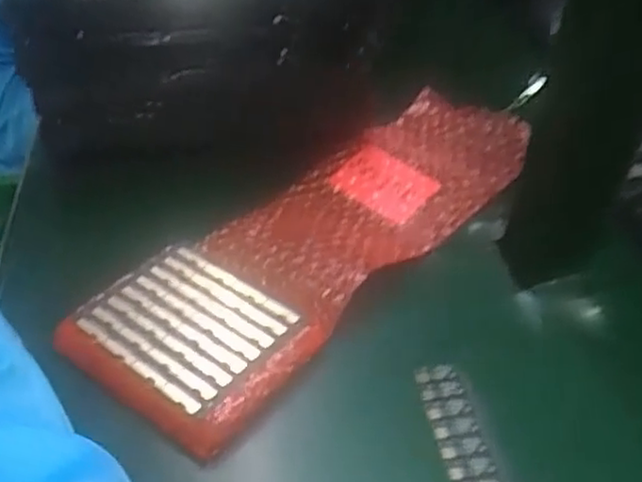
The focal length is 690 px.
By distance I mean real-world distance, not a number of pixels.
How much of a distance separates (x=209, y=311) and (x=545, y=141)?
0.23 m

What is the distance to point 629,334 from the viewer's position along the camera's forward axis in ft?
1.42

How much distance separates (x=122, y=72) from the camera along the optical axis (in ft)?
1.55

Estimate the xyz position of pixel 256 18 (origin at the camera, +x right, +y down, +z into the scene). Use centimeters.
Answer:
(-4.6, -15.7, 48.4)

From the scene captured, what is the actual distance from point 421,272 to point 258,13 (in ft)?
0.69

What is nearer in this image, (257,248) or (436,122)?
(257,248)

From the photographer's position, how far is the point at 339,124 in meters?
0.55

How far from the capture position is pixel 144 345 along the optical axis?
387mm

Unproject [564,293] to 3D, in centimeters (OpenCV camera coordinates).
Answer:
(14.6, 3.2, 45.4)

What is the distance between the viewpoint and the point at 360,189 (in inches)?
21.25

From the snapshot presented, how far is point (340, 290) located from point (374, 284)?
24 mm

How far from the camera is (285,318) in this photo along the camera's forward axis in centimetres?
40.8

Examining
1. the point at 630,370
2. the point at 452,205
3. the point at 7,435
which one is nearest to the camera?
the point at 7,435

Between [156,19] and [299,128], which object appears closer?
[156,19]

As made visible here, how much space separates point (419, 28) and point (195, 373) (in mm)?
635

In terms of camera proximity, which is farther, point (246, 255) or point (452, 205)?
point (452, 205)

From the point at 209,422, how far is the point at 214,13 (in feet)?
0.91

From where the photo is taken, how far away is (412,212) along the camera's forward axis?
52.5 cm

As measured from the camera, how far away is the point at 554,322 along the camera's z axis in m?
0.44

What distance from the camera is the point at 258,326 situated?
15.80 inches

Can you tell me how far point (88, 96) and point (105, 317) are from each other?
0.564 ft

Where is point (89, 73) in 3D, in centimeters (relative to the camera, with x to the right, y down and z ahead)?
(-16.5, -12.0, 46.9)

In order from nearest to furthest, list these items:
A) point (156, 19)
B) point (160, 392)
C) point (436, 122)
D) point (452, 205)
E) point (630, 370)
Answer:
1. point (160, 392)
2. point (630, 370)
3. point (156, 19)
4. point (452, 205)
5. point (436, 122)
